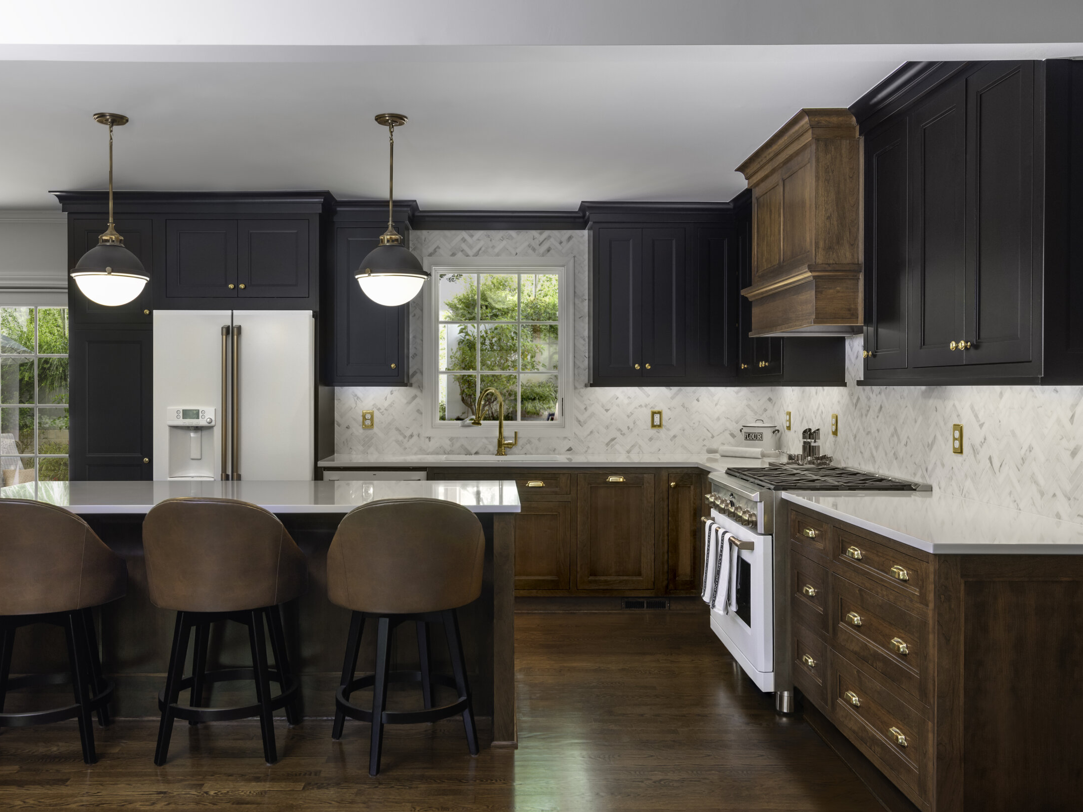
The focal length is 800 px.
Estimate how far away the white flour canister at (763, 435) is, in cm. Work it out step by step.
Edges: (741, 435), (780, 435)
Actual size ≈ 24.7 cm
Size in the image = 780 - 741 = 39 px
Distance = focal length · actual size / size in the image = 800 · 24.7 / 39 = 506.7 cm
